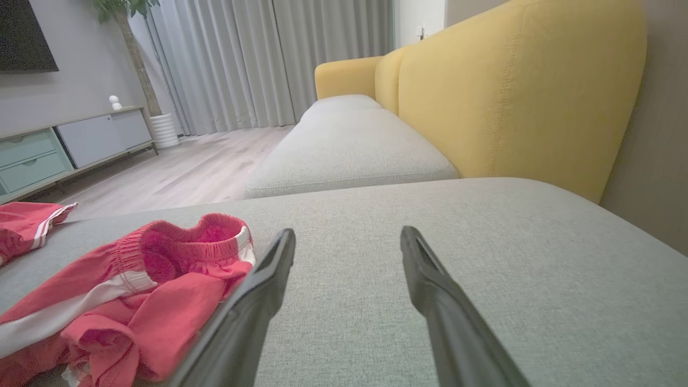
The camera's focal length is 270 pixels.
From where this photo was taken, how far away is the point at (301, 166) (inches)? The point at (301, 166) sits about 27.3 in away.
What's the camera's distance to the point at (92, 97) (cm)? Somewhere near 239.5 cm.
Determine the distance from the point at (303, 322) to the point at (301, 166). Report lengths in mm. My estimate is 527 mm.
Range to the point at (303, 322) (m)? Roughly 0.221 m.
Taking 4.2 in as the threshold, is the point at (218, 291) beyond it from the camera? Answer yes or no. yes
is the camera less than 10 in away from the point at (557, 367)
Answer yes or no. yes
